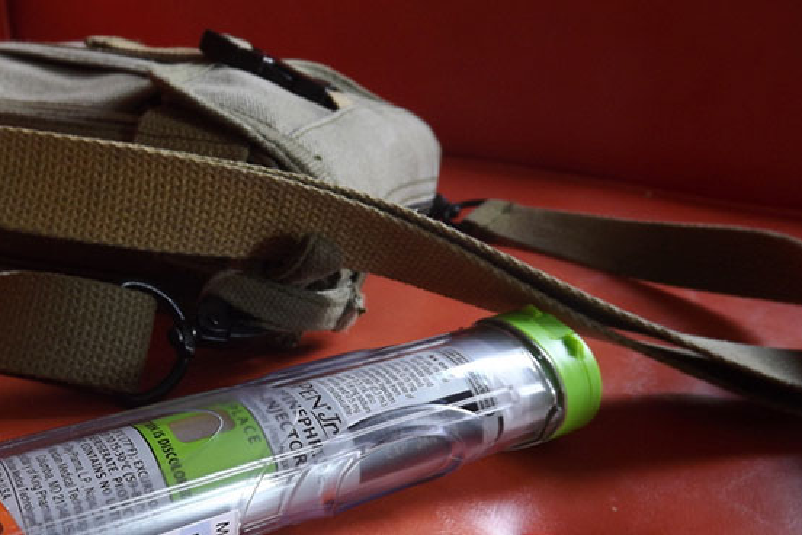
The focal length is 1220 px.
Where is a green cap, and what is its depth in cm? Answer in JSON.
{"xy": [562, 362], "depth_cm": 27.7}
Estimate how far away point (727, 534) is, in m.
0.27
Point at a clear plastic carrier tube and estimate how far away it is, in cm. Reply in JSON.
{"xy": [183, 477], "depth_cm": 23.2}
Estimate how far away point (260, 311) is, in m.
0.29
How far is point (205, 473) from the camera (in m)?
0.23
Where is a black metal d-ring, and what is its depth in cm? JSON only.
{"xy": [176, 340], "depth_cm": 29.4}
